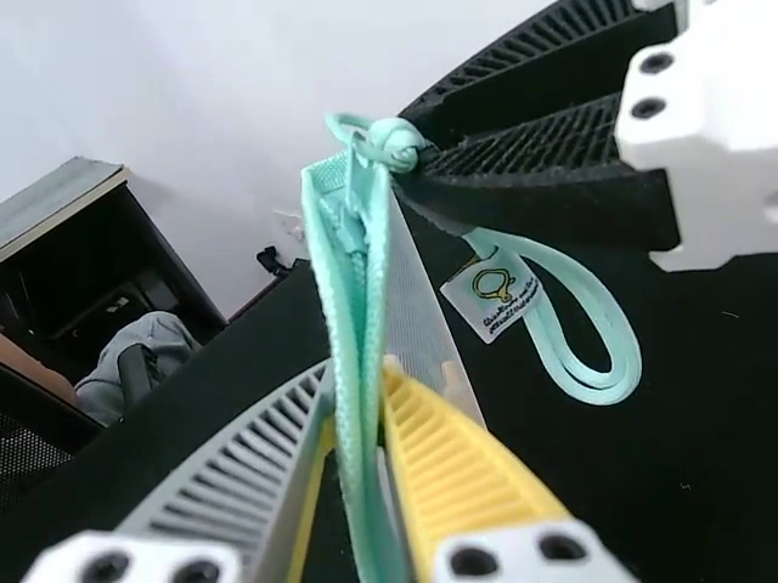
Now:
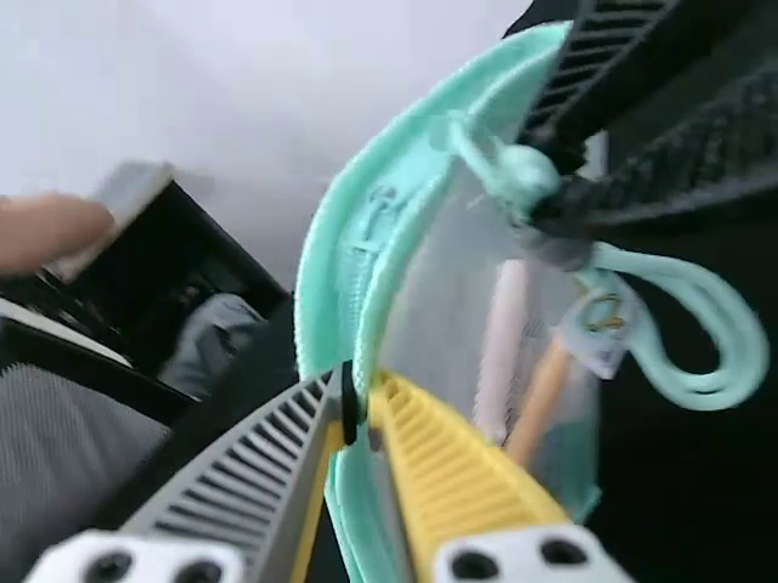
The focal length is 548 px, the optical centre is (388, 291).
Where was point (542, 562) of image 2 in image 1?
on the gripper
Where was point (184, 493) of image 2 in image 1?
on the gripper
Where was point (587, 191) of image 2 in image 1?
moved
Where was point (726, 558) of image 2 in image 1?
out of view
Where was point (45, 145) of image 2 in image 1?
out of view
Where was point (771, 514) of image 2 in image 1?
out of view
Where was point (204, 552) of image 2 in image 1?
on the gripper
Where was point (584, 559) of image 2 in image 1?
on the gripper
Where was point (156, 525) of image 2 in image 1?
on the gripper
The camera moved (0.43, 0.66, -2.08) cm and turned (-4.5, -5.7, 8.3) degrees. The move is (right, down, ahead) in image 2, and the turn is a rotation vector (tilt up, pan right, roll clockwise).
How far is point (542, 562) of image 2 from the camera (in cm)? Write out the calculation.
Same point in image 1: it moves with the camera, so can't triangulate
Depth by eye: about 7.3 cm
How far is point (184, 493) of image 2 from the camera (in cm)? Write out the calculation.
Same point in image 1: it moves with the camera, so can't triangulate
Depth by eye: about 8.8 cm
